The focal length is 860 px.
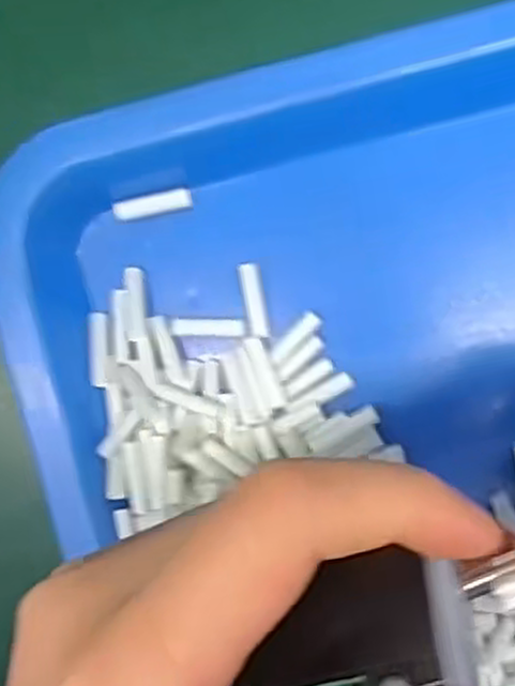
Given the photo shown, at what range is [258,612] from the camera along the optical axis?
12.0cm

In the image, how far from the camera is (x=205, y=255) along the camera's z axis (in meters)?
0.268

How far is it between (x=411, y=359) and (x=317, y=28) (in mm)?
112

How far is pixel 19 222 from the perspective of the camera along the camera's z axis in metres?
0.247

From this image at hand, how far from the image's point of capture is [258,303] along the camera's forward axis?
265mm

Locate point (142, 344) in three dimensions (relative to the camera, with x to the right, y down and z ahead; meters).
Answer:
(-0.034, 0.001, 0.265)

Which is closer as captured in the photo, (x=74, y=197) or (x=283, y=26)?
(x=74, y=197)

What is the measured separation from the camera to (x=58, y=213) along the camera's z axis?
25.7 centimetres

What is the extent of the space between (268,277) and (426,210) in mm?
53

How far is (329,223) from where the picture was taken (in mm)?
266

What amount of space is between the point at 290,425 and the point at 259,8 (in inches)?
5.27

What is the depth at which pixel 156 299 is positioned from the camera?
0.882 ft

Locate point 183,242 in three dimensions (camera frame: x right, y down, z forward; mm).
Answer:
(-22, -30, 269)

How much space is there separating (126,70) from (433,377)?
0.140 metres

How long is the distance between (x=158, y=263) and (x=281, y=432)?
6.4 centimetres

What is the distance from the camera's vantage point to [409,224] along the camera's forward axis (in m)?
0.266

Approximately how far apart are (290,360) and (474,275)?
0.207ft

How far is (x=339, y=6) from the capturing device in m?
0.287

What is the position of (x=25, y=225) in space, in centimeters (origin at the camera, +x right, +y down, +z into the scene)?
(-6.3, -3.2, 24.7)
